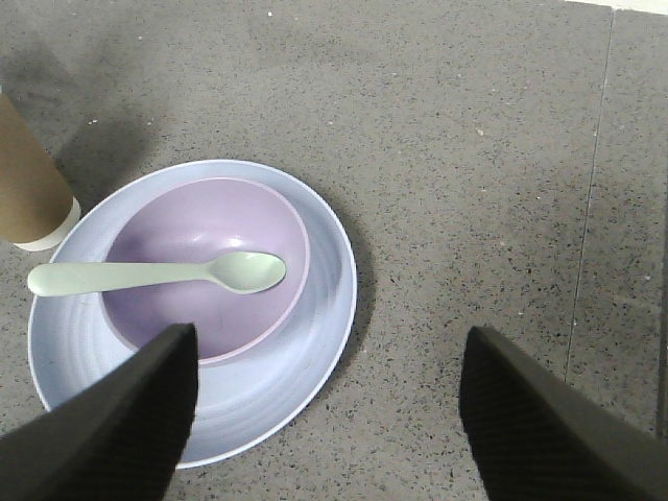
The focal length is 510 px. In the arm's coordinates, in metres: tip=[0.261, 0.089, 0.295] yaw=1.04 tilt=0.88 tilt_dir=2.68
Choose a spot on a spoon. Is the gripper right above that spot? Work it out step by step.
Spoon: at (242, 271)
Going straight down, the gripper lands at: (356, 461)
Offset right in the picture: about -0.078 m
Offset up in the picture: about 0.121 m
Picture right, in the arm's axes = (cos(yaw), sin(yaw)) = (cos(1.04), sin(1.04)) = (0.506, 0.862)
Picture up, in the arm's axes = (-sin(yaw), cos(yaw)) = (-0.862, 0.506)
Move = offset right * picture right + offset up * picture up = -0.078 * (0.506, 0.862) + 0.121 * (-0.862, 0.506) = (-0.144, -0.006) m
Target = tip + move = (0.261, 0.089) + (-0.144, -0.006) = (0.117, 0.083) m
Length of the move = sqrt((-0.144)^2 + (-0.006)^2) = 0.144 m
Lined up (within 0.02 m)? 0.144 >= 0.02, so no
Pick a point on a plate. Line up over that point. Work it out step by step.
Plate: at (252, 396)
Going straight down, the gripper lands at: (356, 461)
Offset right in the picture: about -0.066 m
Offset up in the picture: about 0.038 m
Picture right, in the arm's axes = (cos(yaw), sin(yaw)) = (cos(1.04), sin(1.04)) = (0.506, 0.862)
Picture up, in the arm's axes = (-sin(yaw), cos(yaw)) = (-0.862, 0.506)
Move = offset right * picture right + offset up * picture up = -0.066 * (0.506, 0.862) + 0.038 * (-0.862, 0.506) = (-0.066, -0.038) m
Target = tip + move = (0.261, 0.089) + (-0.066, -0.038) = (0.195, 0.051) m
Length of the move = sqrt((-0.066)^2 + (-0.038)^2) = 0.076 m
Lined up before moving (within 0.02 m)? 0.076 >= 0.02, so no
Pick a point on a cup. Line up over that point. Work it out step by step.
Cup: at (40, 209)
Going straight down, the gripper lands at: (356, 461)
Offset right in the picture: about -0.237 m
Offset up in the picture: about 0.174 m
Picture right, in the arm's axes = (cos(yaw), sin(yaw)) = (cos(1.04), sin(1.04)) = (0.506, 0.862)
Picture up, in the arm's axes = (-sin(yaw), cos(yaw)) = (-0.862, 0.506)
Move = offset right * picture right + offset up * picture up = -0.237 * (0.506, 0.862) + 0.174 * (-0.862, 0.506) = (-0.270, -0.116) m
Target = tip + move = (0.261, 0.089) + (-0.270, -0.116) = (-0.009, -0.027) m
Length of the move = sqrt((-0.270)^2 + (-0.116)^2) = 0.294 m
Lined up before moving (within 0.02 m)? 0.294 >= 0.02, so no
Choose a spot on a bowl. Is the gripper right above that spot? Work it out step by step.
Bowl: at (207, 218)
Going straight down, the gripper lands at: (356, 461)
Offset right in the picture: about -0.108 m
Offset up in the picture: about 0.165 m
Picture right, in the arm's axes = (cos(yaw), sin(yaw)) = (cos(1.04), sin(1.04)) = (0.506, 0.862)
Picture up, in the arm's axes = (-sin(yaw), cos(yaw)) = (-0.862, 0.506)
Move = offset right * picture right + offset up * picture up = -0.108 * (0.506, 0.862) + 0.165 * (-0.862, 0.506) = (-0.197, -0.010) m
Target = tip + move = (0.261, 0.089) + (-0.197, -0.010) = (0.064, 0.079) m
Length of the move = sqrt((-0.197)^2 + (-0.010)^2) = 0.197 m
Lined up (within 0.02 m)? 0.197 >= 0.02, so no
